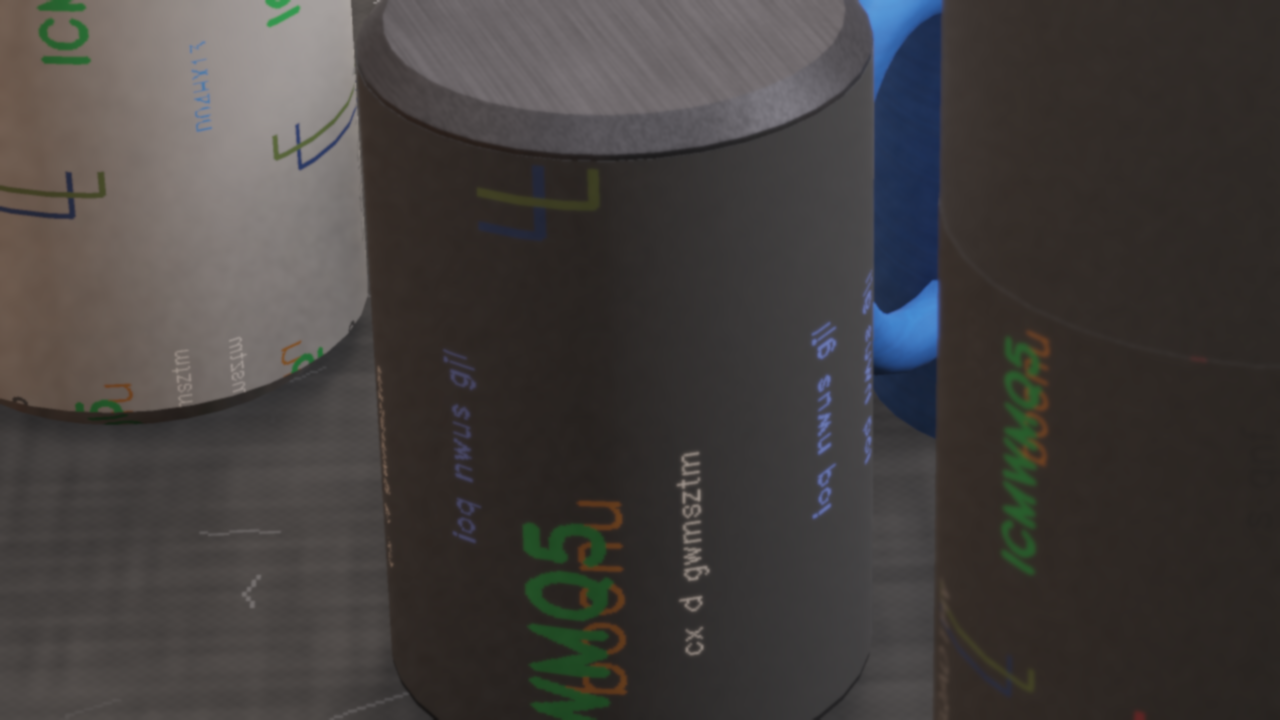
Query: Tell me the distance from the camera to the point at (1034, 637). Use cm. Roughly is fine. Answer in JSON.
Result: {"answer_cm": 50}
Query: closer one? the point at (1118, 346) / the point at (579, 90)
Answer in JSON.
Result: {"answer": "point at (1118, 346)"}
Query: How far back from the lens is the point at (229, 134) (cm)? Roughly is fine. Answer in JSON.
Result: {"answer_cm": 74}
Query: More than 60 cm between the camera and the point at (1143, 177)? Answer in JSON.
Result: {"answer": false}
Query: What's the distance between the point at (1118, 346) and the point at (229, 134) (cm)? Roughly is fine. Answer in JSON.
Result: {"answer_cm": 29}
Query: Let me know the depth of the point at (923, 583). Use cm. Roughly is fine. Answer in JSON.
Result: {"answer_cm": 71}
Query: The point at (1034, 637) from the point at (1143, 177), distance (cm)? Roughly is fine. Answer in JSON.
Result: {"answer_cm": 6}
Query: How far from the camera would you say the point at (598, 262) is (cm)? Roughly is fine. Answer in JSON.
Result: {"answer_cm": 62}
